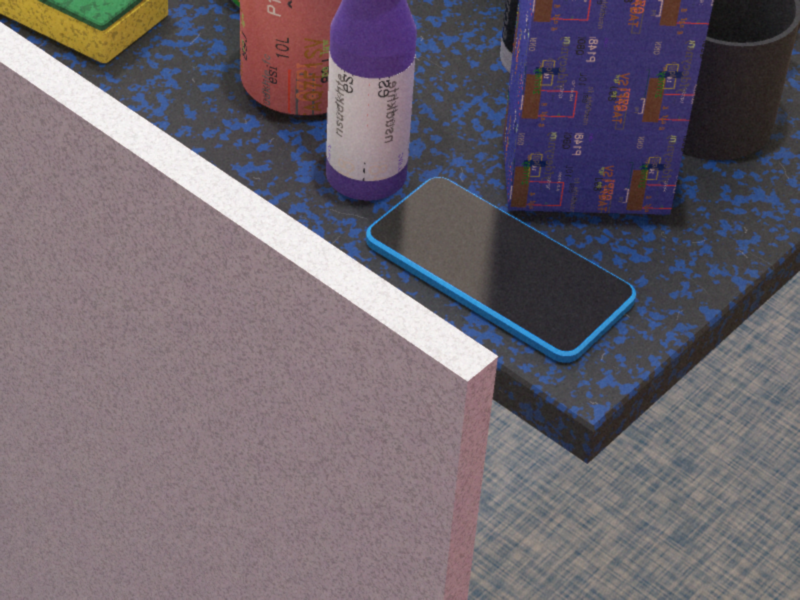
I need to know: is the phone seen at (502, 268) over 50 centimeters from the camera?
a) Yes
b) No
a)
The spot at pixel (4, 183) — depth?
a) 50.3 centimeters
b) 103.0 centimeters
b)
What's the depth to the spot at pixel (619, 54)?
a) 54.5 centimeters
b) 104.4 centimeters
b)
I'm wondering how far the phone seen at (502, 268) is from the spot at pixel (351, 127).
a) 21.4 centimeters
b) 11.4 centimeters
b)
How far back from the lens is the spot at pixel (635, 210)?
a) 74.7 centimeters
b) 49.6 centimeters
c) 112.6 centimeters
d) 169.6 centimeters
c)
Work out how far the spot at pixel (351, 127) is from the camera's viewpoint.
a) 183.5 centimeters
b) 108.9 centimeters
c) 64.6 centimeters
b)
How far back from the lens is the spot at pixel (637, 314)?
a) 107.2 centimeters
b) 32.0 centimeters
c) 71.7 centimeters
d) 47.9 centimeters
a)
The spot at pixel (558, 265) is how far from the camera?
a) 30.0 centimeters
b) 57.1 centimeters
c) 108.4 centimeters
c)
